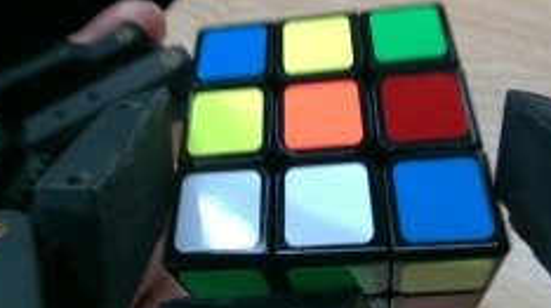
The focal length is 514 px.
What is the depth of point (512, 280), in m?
0.19
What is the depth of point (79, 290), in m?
0.07
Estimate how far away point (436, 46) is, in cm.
11.5
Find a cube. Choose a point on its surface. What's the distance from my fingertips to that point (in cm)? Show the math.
Where the fingertips would meet: pixel (333, 121), depth ≈ 11.2 cm
Cube: pixel (330, 146), depth ≈ 10.2 cm
Forward = object depth - fingertip depth = 10.2 - 11.2 = -1.0 cm
Right of the fingertips ≈ -0.1 cm
Down from the fingertips ≈ 0.4 cm
Straight-line distance = sqrt(forward^2 + right^2 + down^2) = sqrt((-1.0)^2 + (-0.1)^2 + 0.4^2) = 1.1 cm
